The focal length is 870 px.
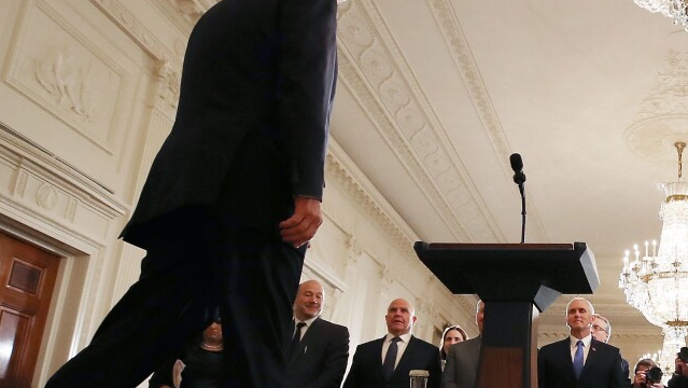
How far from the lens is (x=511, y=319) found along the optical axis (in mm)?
2824

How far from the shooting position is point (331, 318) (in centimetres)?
1073

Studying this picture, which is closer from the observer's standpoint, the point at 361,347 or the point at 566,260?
the point at 566,260

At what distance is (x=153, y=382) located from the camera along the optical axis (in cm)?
470

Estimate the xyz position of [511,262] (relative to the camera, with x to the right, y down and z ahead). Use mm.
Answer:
(542, 220, 2822)

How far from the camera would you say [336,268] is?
35.8 feet

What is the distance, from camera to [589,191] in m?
11.9

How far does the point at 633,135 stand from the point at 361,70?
3.41 meters

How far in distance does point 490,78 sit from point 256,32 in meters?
7.39

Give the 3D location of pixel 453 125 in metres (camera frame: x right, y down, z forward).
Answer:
(1.29, -0.81, 10.23)

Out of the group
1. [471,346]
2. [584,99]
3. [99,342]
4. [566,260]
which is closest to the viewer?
[99,342]

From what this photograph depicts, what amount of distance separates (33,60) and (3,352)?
1.96 metres

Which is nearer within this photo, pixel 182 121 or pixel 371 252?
pixel 182 121

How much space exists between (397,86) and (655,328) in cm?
1040

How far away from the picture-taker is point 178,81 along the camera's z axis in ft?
24.4

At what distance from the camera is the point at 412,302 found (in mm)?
14249

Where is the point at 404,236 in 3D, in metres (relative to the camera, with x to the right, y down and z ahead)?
(0.93, 0.65, 13.38)

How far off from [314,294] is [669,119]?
5.83 meters

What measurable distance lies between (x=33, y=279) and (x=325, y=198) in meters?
4.83

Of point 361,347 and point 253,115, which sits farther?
point 361,347

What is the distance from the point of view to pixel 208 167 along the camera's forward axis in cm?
190

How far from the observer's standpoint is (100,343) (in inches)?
70.2

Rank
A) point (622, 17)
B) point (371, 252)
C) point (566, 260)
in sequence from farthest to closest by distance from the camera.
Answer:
point (371, 252) > point (622, 17) > point (566, 260)
